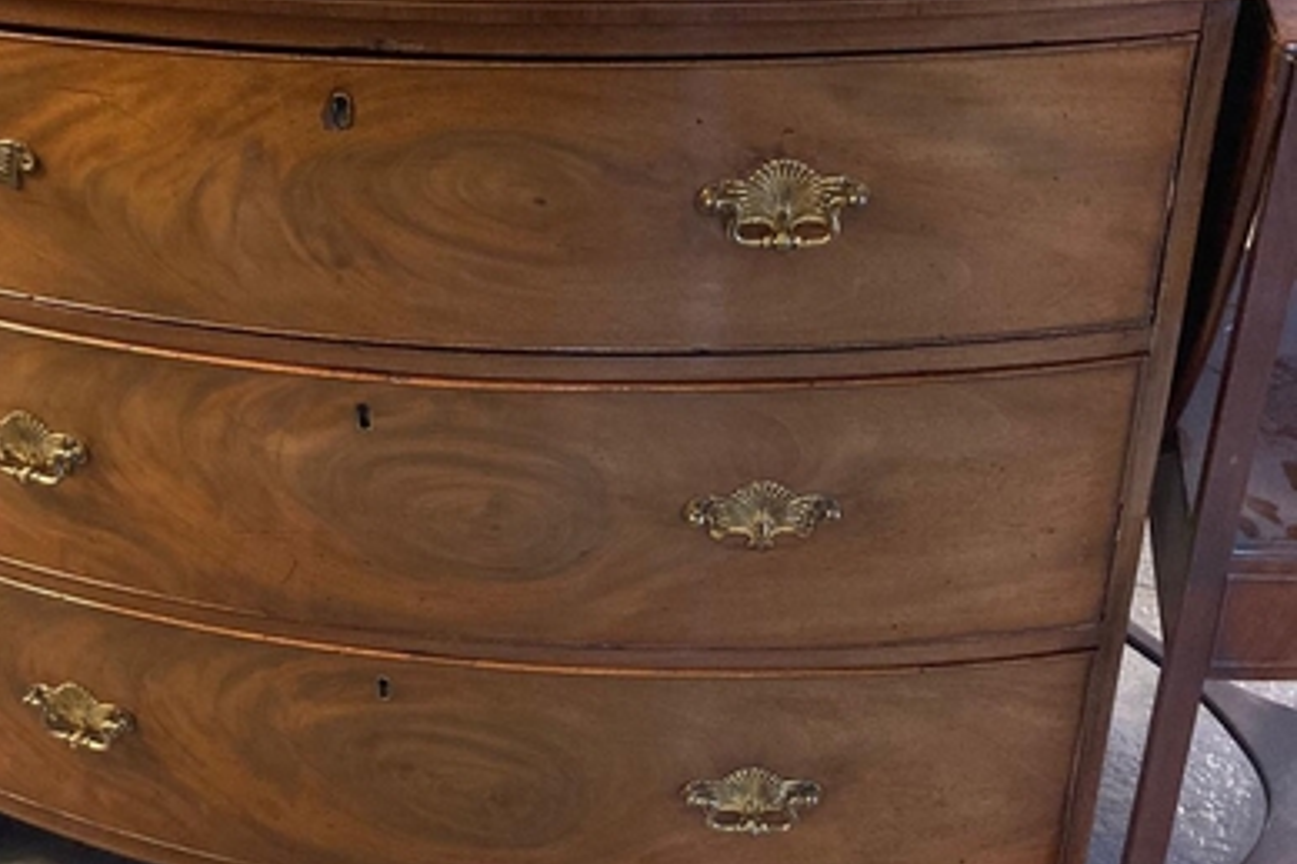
- Along its longest axis, how long is the ornate brass handle plate seen at (781,205)? Round it.
- 0.1 m
